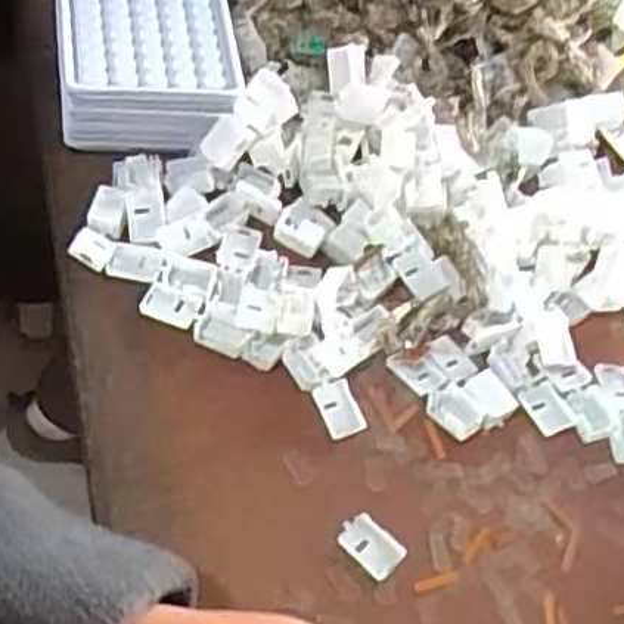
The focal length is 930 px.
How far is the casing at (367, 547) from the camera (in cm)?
42.0
